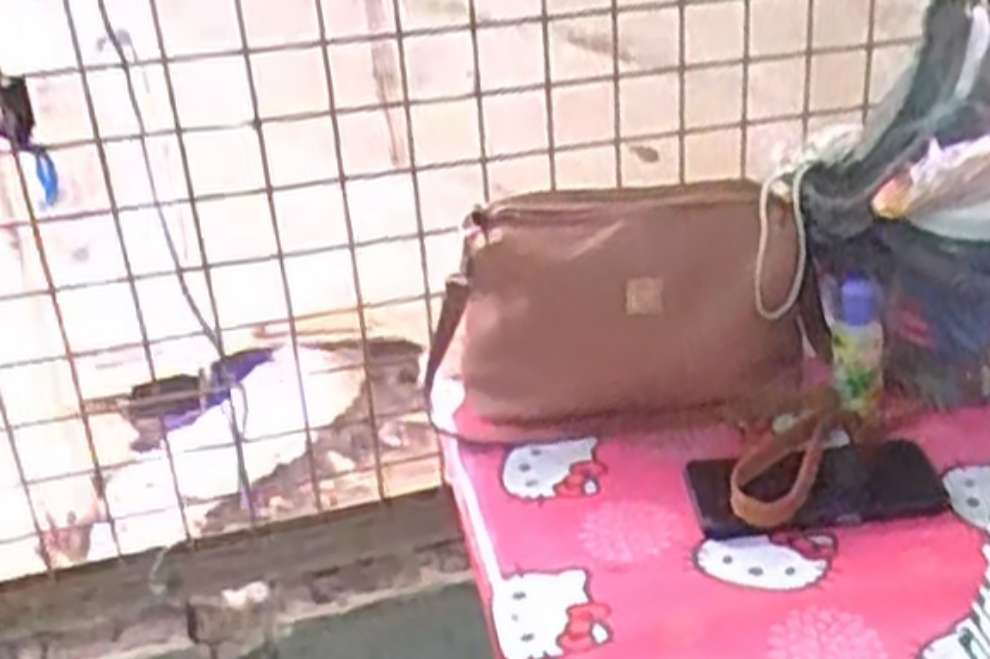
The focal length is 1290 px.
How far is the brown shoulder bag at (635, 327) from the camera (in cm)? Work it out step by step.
Edges: (429, 351), (799, 315)
Real span ≈ 27.5 cm
Span in the image = √((799 - 429)² + (351 - 315)²) = 372 px
Distance from the camera = focal length · real span / span in the image = 1290 · 27.5 / 372 = 95.4 cm
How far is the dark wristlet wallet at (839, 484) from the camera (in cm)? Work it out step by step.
Edges: (692, 505), (940, 476)
Real span ≈ 17.0 cm
Span in the image = √((940 - 692)² + (505 - 476)²) = 250 px
Distance from the camera = focal length · real span / span in the image = 1290 · 17.0 / 250 = 87.7 cm
